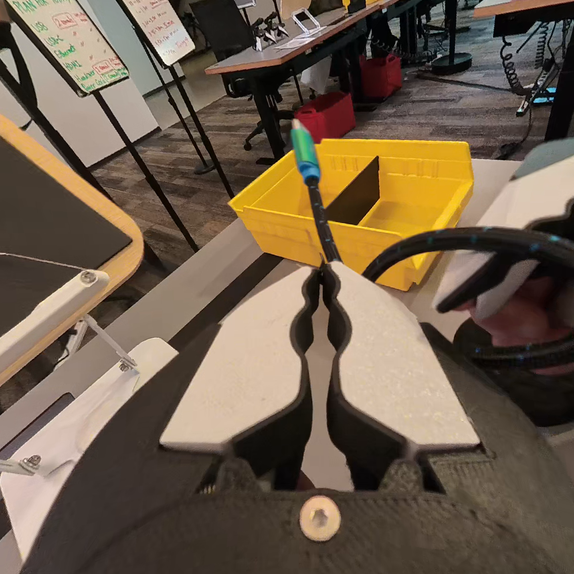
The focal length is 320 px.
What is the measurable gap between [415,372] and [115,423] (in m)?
0.067

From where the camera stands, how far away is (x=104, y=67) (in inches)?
49.07

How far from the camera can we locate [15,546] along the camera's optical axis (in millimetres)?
348

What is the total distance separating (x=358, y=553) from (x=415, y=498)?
1.2cm

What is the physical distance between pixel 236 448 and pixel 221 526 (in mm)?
16

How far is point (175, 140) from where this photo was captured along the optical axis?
410.3 cm

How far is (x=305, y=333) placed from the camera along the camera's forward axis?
98 mm

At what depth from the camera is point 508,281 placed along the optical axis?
115 mm

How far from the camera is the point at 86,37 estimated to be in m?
1.216

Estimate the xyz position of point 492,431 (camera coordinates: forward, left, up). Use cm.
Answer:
(6.0, -4.2, -2.9)

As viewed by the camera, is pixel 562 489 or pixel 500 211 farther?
pixel 500 211

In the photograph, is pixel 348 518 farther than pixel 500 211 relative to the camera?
No

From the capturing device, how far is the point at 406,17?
3.295m

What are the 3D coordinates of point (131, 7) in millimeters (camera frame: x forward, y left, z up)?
(1296, 559, 1028)

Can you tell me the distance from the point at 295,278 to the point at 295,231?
1.115 feet

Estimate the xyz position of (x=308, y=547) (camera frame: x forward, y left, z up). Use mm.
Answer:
(45, -3, -37)

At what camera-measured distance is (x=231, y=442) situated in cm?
6.4

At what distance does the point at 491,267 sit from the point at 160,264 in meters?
2.177

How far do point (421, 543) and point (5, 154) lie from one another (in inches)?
17.62

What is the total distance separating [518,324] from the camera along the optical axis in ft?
0.478
